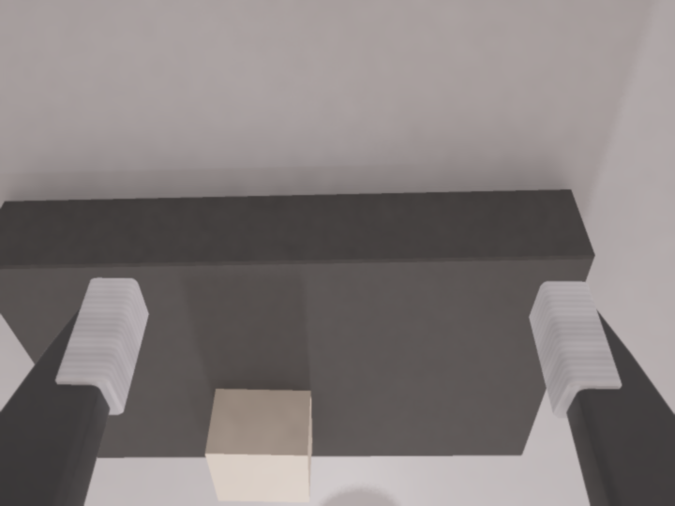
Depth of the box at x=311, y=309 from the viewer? 20.7 centimeters
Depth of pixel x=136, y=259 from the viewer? 19.4 centimeters
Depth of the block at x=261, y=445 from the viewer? 22.6 centimeters
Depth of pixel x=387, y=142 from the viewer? 19.7 centimeters
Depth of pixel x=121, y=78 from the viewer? 18.2 centimeters
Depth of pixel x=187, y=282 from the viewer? 19.8 centimeters
